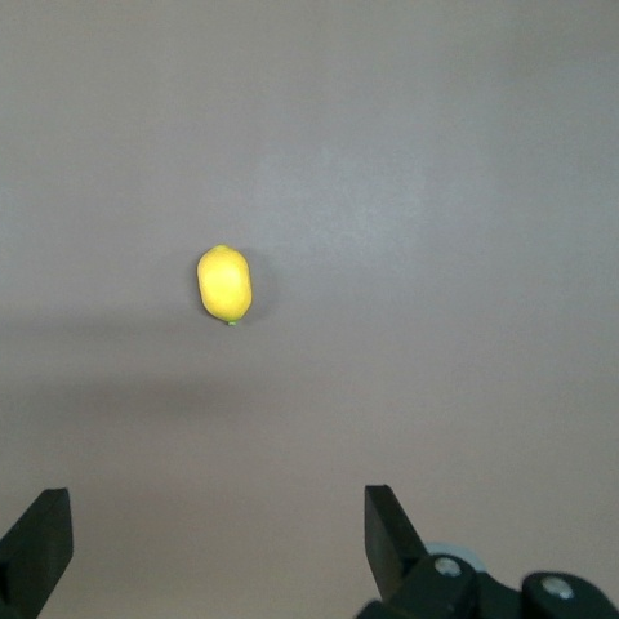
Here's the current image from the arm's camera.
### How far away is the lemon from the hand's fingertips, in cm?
39.0 centimeters

